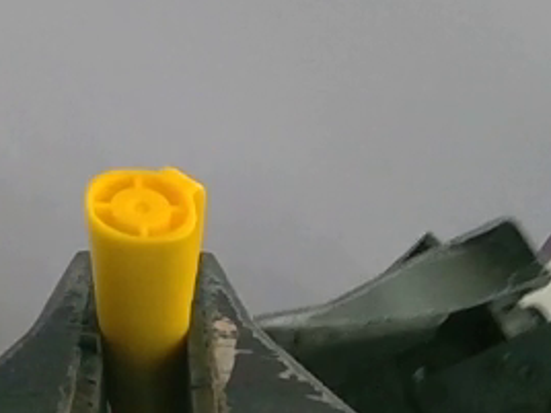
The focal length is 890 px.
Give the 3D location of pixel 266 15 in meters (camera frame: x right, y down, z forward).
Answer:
(-0.010, -0.163, 0.757)

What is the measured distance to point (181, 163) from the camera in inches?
31.68

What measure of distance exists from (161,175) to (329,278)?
2.346 feet

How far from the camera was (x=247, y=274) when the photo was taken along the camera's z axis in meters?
0.827

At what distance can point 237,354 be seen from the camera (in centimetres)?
10.0

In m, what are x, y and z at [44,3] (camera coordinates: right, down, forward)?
(-0.210, -0.185, 0.779)

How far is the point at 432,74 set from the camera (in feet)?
2.473

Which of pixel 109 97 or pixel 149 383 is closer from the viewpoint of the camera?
pixel 149 383

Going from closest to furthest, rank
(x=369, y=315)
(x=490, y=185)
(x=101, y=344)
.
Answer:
(x=101, y=344) → (x=369, y=315) → (x=490, y=185)

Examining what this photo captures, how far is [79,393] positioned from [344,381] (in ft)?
0.508

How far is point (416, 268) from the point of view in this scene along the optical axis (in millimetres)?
244

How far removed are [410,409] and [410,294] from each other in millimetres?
34

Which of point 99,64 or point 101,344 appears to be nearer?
point 101,344

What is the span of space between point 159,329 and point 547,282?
177 mm

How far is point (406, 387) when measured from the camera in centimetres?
24.9

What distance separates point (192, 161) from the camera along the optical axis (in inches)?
31.60

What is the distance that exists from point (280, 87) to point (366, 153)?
0.093m

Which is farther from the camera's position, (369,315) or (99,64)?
(99,64)

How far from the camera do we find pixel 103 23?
77.7 centimetres

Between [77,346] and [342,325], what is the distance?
0.376 ft

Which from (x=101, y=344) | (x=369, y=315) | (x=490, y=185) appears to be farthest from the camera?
(x=490, y=185)

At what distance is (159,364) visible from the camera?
117 mm

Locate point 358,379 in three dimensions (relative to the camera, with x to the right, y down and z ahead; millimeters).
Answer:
(21, 46, 243)
